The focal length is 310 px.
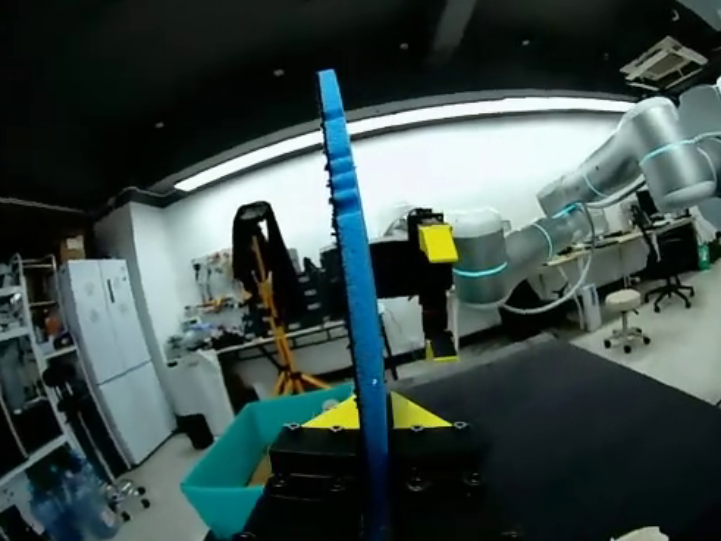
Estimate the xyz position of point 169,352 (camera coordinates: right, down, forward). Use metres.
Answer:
(-2.061, 0.854, 2.795)

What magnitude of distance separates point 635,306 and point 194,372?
3.906 m

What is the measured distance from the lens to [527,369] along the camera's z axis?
755mm

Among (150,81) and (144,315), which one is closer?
(150,81)

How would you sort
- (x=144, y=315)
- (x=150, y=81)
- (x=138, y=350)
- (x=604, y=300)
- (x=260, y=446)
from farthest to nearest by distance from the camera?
(x=604, y=300), (x=144, y=315), (x=138, y=350), (x=150, y=81), (x=260, y=446)

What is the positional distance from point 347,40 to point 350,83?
19.92 inches

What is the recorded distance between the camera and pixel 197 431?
2254 millimetres

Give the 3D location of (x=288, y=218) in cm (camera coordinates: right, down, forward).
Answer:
(-77.8, -55.9, 325.3)

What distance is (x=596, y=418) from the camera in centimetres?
42.6

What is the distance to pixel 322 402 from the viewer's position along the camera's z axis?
0.714m

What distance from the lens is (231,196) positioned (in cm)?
330.4

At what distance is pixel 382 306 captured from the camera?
10.693 feet

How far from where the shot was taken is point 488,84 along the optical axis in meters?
2.809

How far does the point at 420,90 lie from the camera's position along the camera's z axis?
2.845 meters

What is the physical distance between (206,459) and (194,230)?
343.7 centimetres

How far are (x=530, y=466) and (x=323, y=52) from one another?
3362mm

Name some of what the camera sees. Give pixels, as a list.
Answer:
- insole (357, 357)

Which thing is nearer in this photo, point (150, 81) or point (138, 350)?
point (150, 81)
